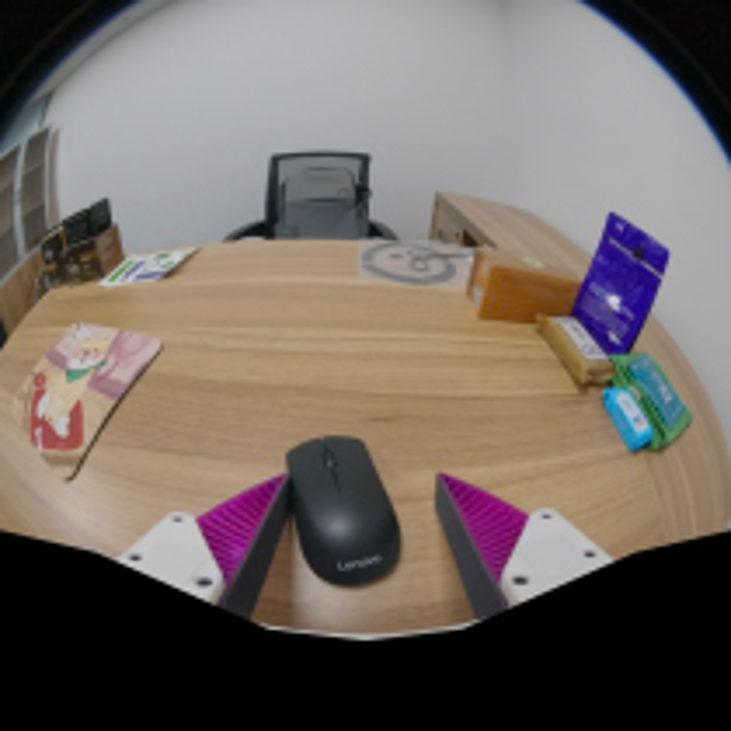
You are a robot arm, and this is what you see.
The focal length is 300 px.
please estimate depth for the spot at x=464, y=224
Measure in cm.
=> ~83.2 cm
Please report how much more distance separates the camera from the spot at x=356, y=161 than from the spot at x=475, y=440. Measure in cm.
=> ~80.2 cm
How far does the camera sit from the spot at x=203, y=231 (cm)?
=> ~150.7 cm
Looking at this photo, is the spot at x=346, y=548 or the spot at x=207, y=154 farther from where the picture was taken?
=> the spot at x=207, y=154
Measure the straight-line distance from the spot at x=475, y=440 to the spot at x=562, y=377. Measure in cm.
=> ~15.9 cm
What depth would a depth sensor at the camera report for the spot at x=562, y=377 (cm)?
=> ~30.1 cm
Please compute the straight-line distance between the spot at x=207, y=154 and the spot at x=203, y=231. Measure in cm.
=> ~48.7 cm
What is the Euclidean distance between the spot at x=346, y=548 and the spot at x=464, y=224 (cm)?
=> ~92.6 cm
